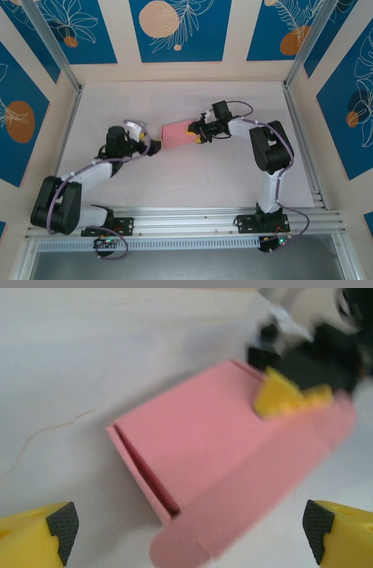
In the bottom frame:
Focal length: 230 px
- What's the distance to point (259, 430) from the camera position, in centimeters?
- roughly 20.1 cm
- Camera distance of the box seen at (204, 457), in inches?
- roughly 7.5 in
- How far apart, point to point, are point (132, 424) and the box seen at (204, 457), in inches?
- roughly 2.9 in
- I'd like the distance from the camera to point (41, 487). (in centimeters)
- roughly 19.3 cm
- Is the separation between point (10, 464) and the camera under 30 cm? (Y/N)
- Y
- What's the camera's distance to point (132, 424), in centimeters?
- roughly 21.3 cm
